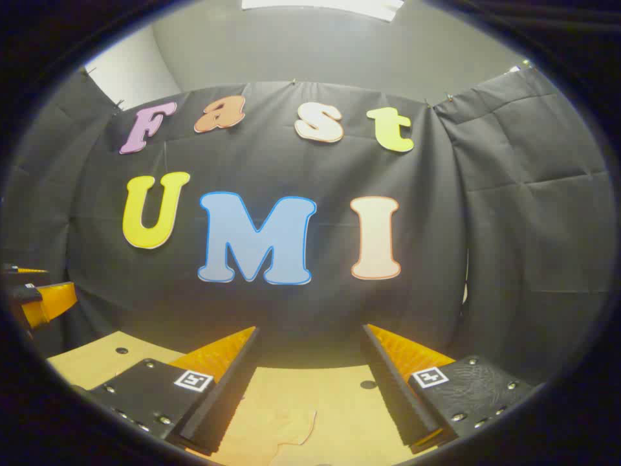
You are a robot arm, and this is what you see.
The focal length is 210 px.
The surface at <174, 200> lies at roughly 56.9 cm from the camera.
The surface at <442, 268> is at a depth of 62.4 cm.
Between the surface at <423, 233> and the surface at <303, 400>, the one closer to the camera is the surface at <303, 400>.
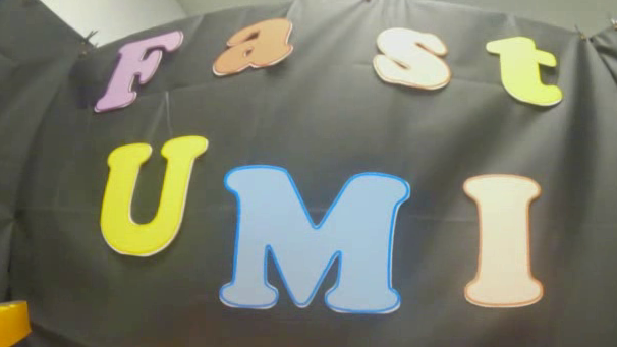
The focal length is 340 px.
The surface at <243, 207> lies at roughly 60.9 cm from the camera.
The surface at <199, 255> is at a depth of 59.6 cm.
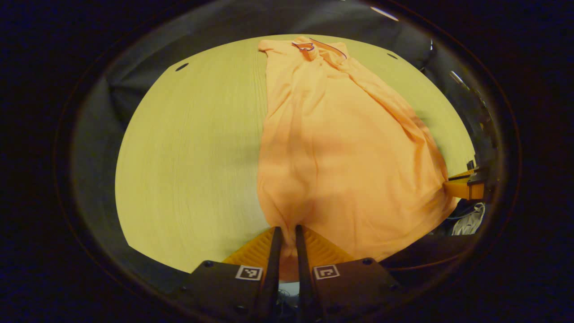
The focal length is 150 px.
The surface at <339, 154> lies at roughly 15.1 cm from the camera.
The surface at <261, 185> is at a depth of 14.5 cm.
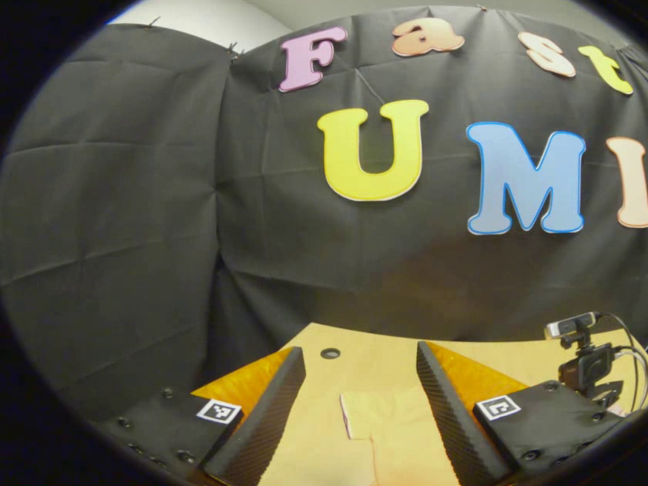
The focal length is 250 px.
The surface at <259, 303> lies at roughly 89.1 cm from the camera.
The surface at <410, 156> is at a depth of 62.4 cm.
